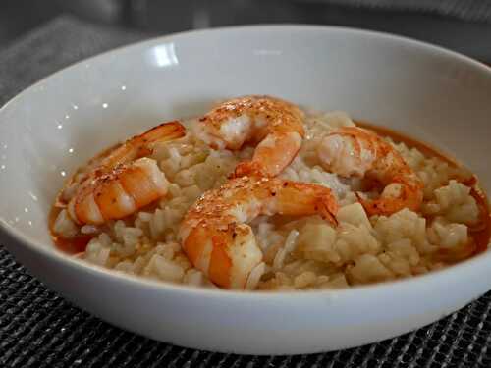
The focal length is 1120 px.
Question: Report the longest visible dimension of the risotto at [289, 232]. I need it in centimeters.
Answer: 16.3

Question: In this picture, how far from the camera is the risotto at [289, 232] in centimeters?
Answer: 41.0

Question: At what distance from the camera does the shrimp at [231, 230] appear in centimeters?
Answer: 38.2

